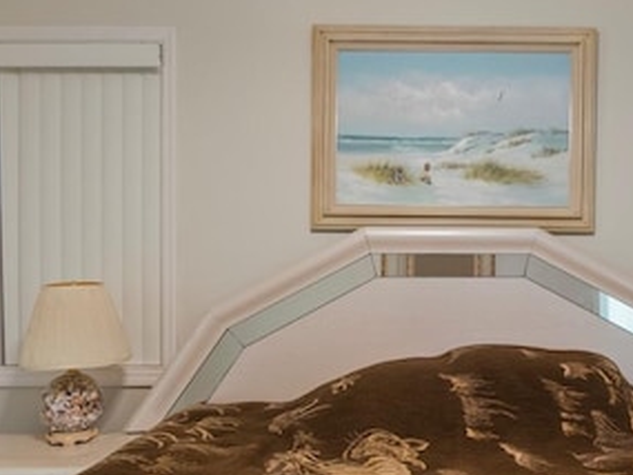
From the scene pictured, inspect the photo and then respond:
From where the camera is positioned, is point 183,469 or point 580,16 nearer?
point 183,469

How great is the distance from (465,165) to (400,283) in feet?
1.67

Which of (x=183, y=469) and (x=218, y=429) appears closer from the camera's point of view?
(x=183, y=469)

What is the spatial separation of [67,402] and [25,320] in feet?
1.79

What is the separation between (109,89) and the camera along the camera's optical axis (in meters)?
3.09

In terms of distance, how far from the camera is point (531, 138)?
282 centimetres

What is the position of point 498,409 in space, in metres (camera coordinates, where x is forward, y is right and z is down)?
(2.07, 0.48, 0.46)

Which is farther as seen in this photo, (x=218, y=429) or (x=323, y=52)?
(x=323, y=52)

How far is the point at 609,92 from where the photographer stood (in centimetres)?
279

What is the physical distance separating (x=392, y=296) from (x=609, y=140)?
979 millimetres

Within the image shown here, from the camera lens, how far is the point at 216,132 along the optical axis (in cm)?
303

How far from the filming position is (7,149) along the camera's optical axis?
10.3ft

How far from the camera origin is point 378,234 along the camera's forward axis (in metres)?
2.72

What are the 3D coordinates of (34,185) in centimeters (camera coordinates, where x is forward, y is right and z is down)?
(312, -99, -18)

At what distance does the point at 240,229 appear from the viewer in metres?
3.00

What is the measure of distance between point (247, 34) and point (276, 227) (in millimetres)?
708

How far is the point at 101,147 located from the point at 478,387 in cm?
168

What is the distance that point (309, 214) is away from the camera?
2952mm

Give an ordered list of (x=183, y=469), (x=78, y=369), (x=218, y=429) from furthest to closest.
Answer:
(x=78, y=369), (x=218, y=429), (x=183, y=469)

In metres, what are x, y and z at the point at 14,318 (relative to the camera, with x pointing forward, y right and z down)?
(3.14, -1.07, 0.30)

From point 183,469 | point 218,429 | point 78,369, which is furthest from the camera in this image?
point 78,369

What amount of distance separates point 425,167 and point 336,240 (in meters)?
0.41

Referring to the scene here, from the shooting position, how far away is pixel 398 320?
268cm
